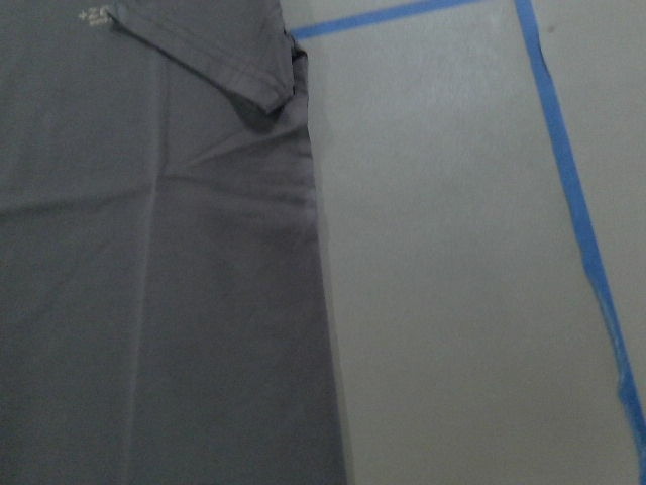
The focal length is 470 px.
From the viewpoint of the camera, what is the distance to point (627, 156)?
262 mm

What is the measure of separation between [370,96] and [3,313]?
0.921 feet

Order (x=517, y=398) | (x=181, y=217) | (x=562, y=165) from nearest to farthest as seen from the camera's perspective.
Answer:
(x=517, y=398)
(x=562, y=165)
(x=181, y=217)

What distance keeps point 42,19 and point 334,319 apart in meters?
0.34

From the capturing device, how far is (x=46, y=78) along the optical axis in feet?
1.16

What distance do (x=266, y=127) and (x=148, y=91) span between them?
0.10 metres

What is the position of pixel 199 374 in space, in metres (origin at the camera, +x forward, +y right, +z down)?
(0.274, -0.073, 0.078)

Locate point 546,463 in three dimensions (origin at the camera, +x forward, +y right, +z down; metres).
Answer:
(0.230, 0.110, 0.110)

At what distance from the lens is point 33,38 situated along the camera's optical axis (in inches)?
14.44

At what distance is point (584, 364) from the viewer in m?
0.24

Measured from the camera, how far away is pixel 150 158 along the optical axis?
318mm

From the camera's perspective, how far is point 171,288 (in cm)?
29.0

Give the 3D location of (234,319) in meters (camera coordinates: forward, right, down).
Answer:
(0.278, -0.053, 0.047)

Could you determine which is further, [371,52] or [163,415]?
[371,52]

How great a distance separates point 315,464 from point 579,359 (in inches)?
5.85

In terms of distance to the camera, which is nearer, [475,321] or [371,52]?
[475,321]

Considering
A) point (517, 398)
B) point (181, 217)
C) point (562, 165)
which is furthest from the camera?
point (181, 217)

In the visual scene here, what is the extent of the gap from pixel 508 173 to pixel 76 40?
1.084ft

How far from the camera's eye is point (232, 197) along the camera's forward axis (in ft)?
0.98

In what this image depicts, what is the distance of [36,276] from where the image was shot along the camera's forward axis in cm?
31.1

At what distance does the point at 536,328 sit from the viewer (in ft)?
0.81

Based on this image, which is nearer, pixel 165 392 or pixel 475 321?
pixel 475 321

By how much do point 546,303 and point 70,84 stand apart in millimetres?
357
